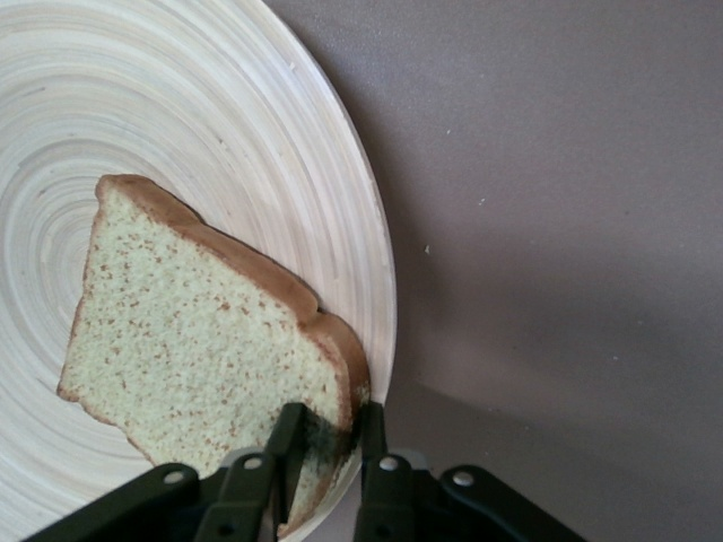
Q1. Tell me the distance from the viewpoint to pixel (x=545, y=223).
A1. About 16.8 centimeters

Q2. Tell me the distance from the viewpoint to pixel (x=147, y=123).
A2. About 17.8 centimeters

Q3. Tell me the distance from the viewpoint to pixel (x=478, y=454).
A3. About 19.6 centimeters

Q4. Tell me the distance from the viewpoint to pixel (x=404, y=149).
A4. About 17.5 centimeters

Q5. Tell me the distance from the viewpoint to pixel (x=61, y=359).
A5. About 22.4 centimeters

